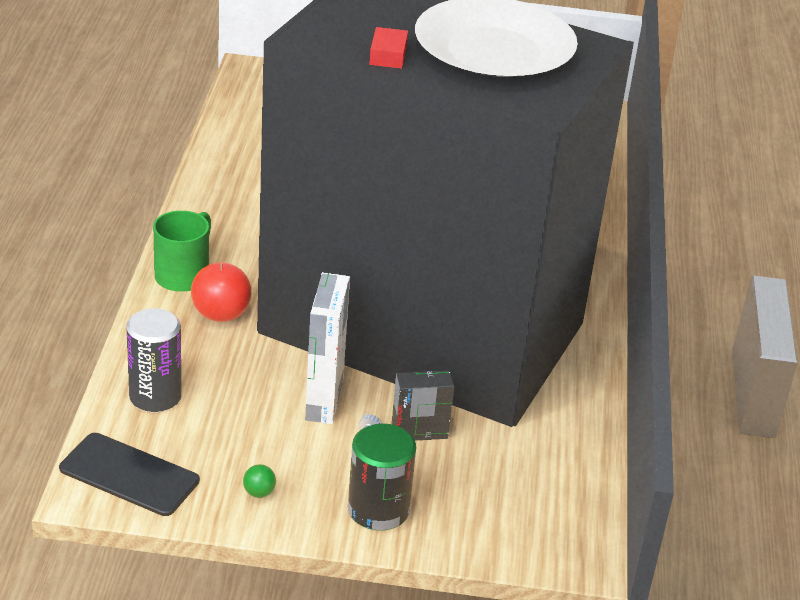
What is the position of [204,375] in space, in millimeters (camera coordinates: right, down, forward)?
(-254, 98, 2092)

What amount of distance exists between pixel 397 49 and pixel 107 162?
2.20 meters

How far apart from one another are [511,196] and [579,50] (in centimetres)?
21.7

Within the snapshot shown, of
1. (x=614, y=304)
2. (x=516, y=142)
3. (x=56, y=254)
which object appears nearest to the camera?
(x=516, y=142)

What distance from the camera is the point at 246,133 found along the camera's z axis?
2562mm

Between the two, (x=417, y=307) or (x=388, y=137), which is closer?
(x=388, y=137)

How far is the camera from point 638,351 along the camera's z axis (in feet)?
6.75

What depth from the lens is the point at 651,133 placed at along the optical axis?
2.30 meters

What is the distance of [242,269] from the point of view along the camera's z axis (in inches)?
89.68

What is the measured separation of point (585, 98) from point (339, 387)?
497mm

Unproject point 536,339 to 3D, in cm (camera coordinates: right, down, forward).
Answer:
(17.0, 4.9, 200.5)

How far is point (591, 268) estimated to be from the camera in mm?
2170

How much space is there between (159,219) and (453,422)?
0.51 m

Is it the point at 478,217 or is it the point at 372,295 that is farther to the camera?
the point at 372,295

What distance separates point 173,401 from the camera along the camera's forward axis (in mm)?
2027

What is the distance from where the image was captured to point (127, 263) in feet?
11.91

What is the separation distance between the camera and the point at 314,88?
1.90 m
